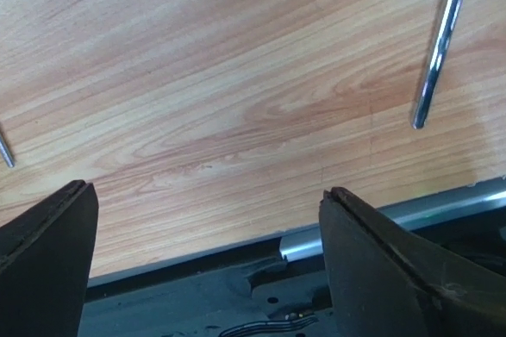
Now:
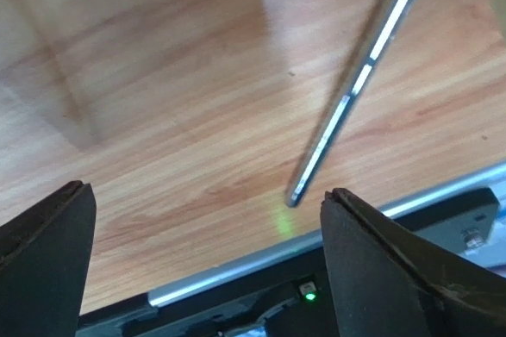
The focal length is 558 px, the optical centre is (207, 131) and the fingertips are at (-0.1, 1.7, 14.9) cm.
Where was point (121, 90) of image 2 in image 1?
out of view
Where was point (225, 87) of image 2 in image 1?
out of view
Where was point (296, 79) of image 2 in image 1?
out of view
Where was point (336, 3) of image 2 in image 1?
out of view
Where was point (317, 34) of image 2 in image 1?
out of view
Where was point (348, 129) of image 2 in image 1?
[466, 33]
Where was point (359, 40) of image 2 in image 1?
out of view
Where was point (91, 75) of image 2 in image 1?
out of view
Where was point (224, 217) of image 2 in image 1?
[352, 135]
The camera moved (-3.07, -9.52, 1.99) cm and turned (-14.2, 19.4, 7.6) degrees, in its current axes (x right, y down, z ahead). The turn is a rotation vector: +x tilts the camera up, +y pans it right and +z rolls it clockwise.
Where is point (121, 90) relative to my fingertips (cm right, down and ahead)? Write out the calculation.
In image 1: out of view, so can't triangulate
Estimated depth ≈ 14.0 cm
Right of the camera = (x − centre x) × depth / focal length = (121 − 207) × 14.0 / 558 = -2.2 cm
Down from the camera = (y − centre y) × depth / focal length = (90 − 131) × 14.0 / 558 = -1.0 cm
Offset = (right, down, depth) − fingertips = (-2.2, -1.0, 14.0) − (-0.1, 1.7, 14.9) = (-2.1, -2.7, -0.9) cm
Would the fingertips close on that exact spot? no
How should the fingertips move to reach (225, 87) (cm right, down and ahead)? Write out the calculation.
In image 1: out of view, so can't triangulate
Estimated depth ≈ 15.1 cm
Right of the camera = (x − centre x) × depth / focal length = (225 − 207) × 15.1 / 558 = 0.5 cm
Down from the camera = (y − centre y) × depth / focal length = (87 − 131) × 15.1 / 558 = -1.2 cm
Offset = (right, down, depth) − fingertips = (0.5, -1.2, 15.1) − (-0.1, 1.7, 14.9) = (0.6, -2.9, 0.2) cm
Would the fingertips close on that exact spot? no
